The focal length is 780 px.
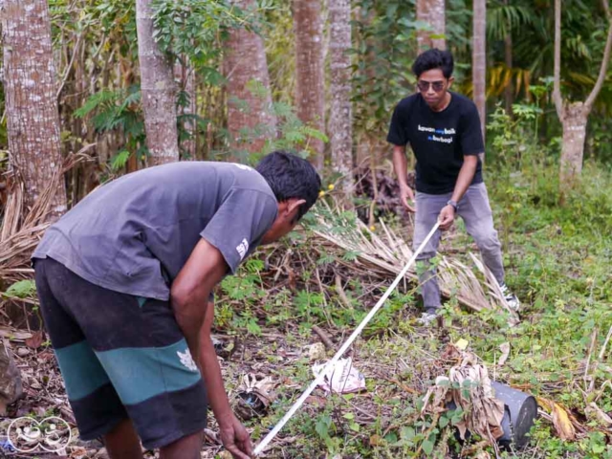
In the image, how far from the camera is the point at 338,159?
830 cm

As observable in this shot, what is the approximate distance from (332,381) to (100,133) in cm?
305

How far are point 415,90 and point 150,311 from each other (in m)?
6.90

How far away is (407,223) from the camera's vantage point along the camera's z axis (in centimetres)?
800

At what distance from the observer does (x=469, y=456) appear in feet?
11.5

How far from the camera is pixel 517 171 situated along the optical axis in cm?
861

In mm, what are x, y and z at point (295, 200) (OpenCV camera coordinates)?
(-40, -106, 2824)

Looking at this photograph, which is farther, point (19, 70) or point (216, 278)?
point (19, 70)

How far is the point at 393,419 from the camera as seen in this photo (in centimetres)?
369

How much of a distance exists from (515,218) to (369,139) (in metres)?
1.94

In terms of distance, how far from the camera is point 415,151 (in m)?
5.73

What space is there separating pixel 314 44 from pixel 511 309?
12.2 ft

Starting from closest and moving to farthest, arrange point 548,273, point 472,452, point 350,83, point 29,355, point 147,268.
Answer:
point 147,268, point 472,452, point 29,355, point 548,273, point 350,83

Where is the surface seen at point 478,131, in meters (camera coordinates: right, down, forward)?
(1.21, -0.69, 5.45)

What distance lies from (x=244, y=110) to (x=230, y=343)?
6.35ft

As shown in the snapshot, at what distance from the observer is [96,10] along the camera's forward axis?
18.6 feet

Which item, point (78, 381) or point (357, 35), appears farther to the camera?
point (357, 35)

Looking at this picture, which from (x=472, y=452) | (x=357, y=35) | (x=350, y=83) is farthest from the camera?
(x=357, y=35)

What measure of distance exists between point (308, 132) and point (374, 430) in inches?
109

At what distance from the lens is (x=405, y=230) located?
7637mm

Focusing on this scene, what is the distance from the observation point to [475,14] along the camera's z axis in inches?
348

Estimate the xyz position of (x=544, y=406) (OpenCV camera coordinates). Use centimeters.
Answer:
(119, 89, 389)

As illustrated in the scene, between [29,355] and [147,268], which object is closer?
[147,268]
